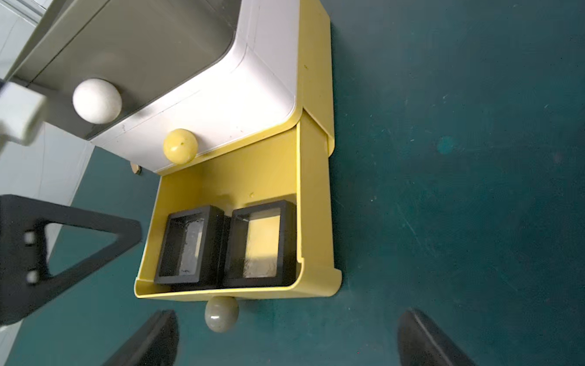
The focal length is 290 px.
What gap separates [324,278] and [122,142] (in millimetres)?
209

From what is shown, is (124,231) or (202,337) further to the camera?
(202,337)

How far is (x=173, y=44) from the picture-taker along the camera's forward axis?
0.540ft

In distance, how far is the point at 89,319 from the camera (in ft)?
1.35

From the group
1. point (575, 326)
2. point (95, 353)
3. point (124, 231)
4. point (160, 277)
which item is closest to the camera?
point (575, 326)

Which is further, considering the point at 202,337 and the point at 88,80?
the point at 202,337

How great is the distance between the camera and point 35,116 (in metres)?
0.18

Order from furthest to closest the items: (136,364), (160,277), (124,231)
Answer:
(160,277) → (124,231) → (136,364)

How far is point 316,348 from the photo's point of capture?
9.25 inches

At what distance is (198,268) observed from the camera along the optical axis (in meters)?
0.27

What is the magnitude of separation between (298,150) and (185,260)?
0.17 metres

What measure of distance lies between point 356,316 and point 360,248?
0.05 m

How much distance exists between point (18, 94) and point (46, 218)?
76 mm

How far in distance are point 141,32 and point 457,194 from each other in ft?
0.76

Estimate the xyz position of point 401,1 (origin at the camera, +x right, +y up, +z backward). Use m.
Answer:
(0.118, 0.185, -0.316)

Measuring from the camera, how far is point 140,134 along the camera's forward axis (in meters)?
0.25

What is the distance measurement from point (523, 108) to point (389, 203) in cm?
11.3

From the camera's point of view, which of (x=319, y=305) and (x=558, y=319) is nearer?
(x=558, y=319)

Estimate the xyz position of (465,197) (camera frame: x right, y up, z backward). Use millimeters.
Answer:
(123, -9, -218)

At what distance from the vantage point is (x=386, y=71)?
0.964 ft

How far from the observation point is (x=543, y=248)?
18.6 cm

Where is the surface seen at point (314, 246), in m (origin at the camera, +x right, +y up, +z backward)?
(0.016, -0.043, -0.218)

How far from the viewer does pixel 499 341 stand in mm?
183
